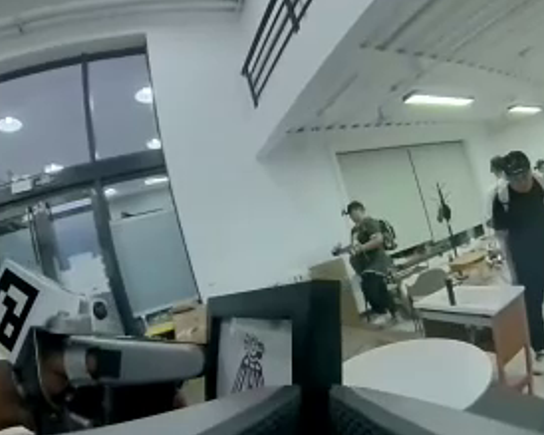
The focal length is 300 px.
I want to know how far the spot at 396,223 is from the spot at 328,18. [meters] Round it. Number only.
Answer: 3.8
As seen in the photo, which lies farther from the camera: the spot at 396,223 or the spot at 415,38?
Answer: spot at 396,223
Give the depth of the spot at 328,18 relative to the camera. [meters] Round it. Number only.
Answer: 2.0
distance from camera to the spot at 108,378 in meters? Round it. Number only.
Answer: 0.2
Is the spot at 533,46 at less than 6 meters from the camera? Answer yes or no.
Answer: yes
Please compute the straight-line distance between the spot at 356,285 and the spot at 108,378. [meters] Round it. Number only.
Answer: 4.3
